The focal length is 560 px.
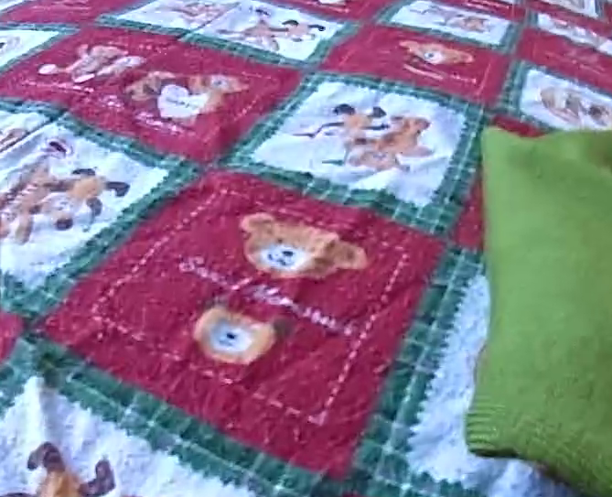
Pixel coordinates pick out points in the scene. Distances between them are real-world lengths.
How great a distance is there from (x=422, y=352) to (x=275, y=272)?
0.160 ft

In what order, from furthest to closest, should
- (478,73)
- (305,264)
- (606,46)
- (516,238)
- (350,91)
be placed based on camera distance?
1. (606,46)
2. (478,73)
3. (350,91)
4. (305,264)
5. (516,238)

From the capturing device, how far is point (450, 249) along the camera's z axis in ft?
0.589

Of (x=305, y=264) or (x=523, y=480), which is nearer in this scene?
(x=523, y=480)

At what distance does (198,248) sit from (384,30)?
8.99 inches

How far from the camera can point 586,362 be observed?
0.357ft

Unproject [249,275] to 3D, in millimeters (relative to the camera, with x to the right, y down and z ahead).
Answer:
(-17, 8, 163)

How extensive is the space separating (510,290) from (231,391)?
0.240 ft

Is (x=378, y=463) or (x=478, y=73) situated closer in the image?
(x=378, y=463)

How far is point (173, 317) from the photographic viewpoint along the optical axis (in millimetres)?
149

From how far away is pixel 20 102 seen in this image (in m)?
0.242

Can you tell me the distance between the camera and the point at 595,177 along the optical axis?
0.178 m

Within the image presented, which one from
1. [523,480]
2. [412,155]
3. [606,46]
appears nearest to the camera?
[523,480]

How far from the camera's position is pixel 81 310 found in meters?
0.147

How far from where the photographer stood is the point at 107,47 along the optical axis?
292 mm

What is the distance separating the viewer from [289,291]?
159mm

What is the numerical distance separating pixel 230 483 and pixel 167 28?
28.3 cm

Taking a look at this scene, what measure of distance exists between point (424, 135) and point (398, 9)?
0.606ft

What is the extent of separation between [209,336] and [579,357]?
9.2 centimetres

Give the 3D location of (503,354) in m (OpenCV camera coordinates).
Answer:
(0.044, 0.023, 0.118)

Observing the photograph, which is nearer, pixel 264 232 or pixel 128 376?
pixel 128 376

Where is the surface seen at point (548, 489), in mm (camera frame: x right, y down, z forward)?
(59, 55, 116)

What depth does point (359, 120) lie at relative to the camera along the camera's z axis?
0.239 m
